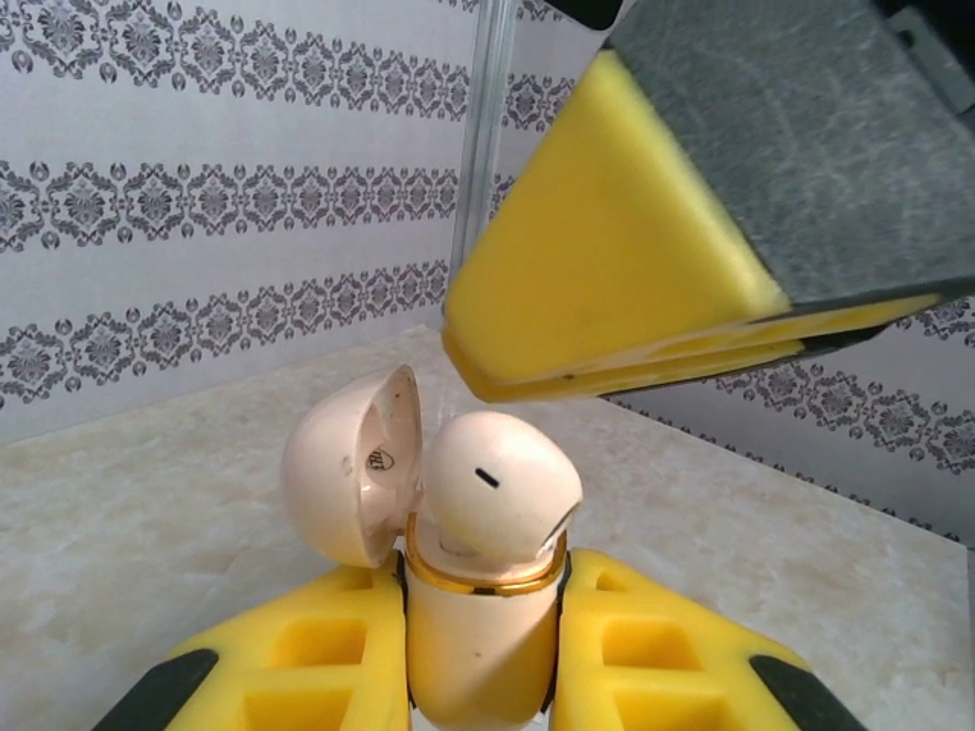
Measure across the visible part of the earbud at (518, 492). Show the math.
Real size ≈ 2.0 cm
Edges: (424, 465), (573, 508)
Size in the image = √((573 − 424)² + (508 − 465)²) = 155 px
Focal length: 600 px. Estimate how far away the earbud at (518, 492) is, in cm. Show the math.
Distance from the camera = focal length × real size / size in the image = 600 × 2.0 / 155 = 7.7 cm
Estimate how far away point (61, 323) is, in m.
0.524
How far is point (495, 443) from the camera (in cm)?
7.6
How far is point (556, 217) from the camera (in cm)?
7.2
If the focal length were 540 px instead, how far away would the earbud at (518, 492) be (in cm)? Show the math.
Distance from the camera = focal length × real size / size in the image = 540 × 2.0 / 155 = 7.0 cm
